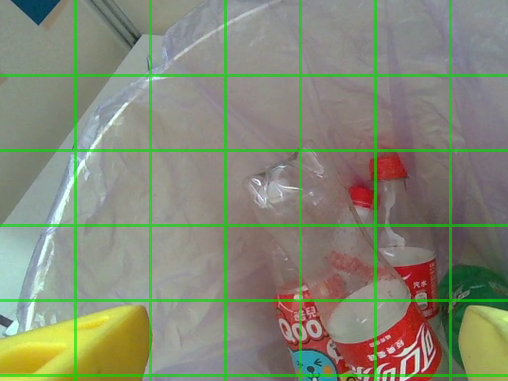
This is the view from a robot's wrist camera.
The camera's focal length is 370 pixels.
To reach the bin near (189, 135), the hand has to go left.
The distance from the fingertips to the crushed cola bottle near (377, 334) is 14.6cm.
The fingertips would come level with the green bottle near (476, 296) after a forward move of 13.5cm.
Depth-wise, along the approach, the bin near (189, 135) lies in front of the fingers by 16.3cm.
